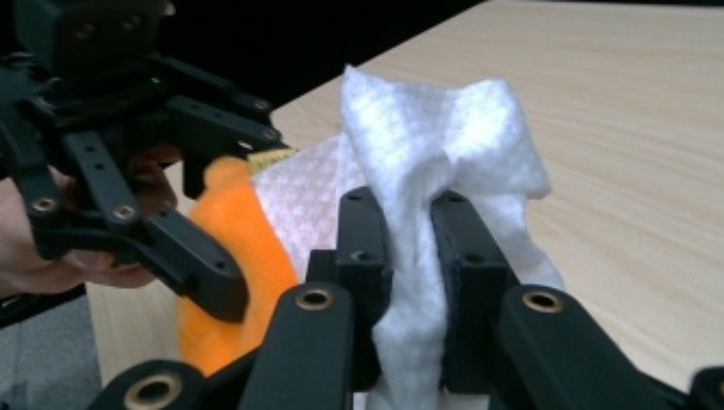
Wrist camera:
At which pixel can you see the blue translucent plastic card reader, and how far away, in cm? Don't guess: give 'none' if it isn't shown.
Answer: none
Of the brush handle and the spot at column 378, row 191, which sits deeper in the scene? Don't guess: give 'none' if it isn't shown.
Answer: none
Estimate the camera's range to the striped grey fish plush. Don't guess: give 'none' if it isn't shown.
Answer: none
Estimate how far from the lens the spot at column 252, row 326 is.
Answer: about 13.7 cm
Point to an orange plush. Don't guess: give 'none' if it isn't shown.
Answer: column 235, row 244
